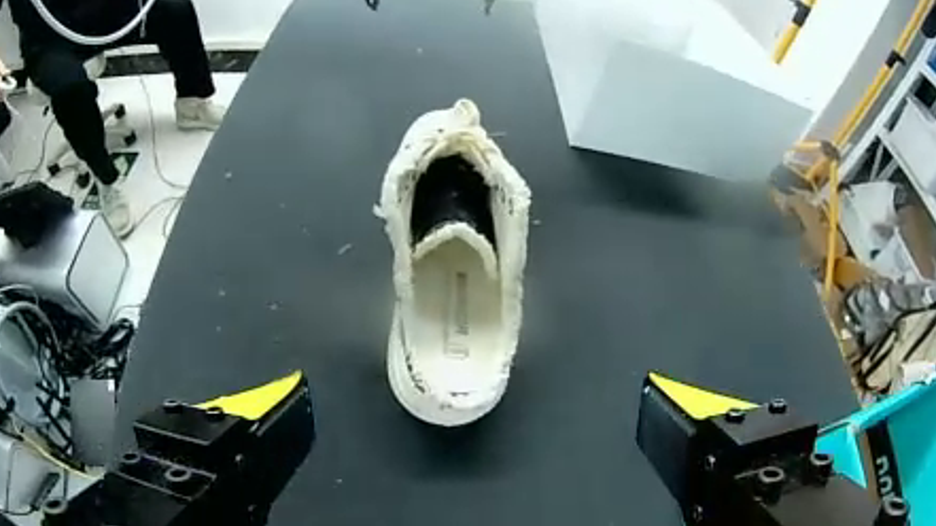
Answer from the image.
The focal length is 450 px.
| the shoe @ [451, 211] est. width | 7.5 cm |
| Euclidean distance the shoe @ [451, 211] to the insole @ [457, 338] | 8.2 cm |
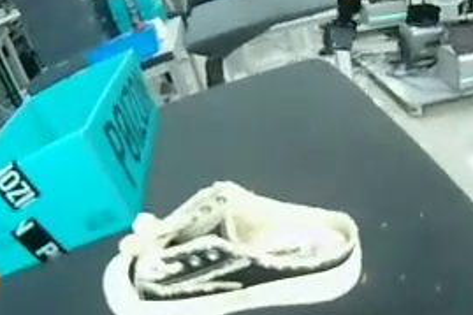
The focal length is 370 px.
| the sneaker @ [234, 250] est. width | 12.2 cm |
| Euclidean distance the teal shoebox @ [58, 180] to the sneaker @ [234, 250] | 28.3 cm |
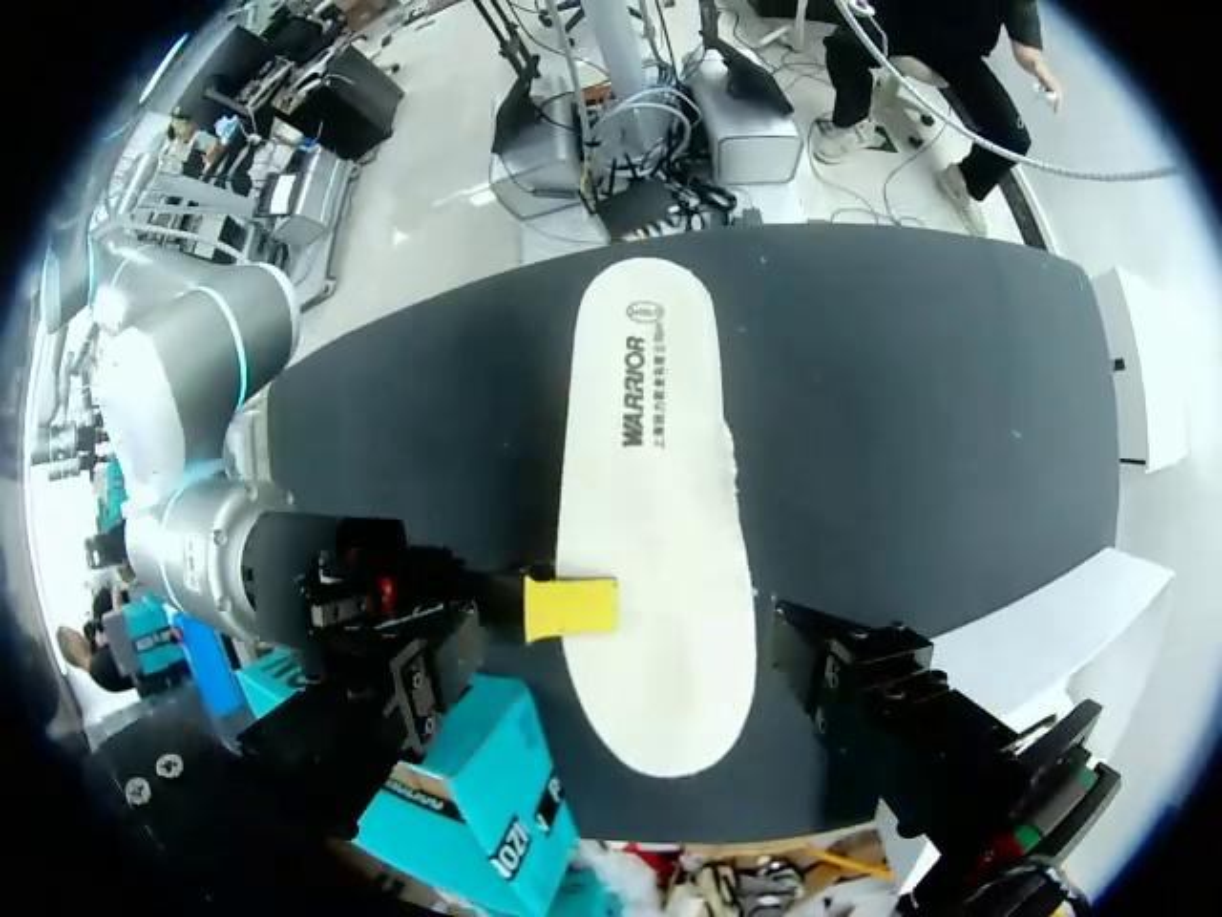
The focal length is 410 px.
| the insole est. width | 7.5 cm |
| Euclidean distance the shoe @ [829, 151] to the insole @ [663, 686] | 145.8 cm |
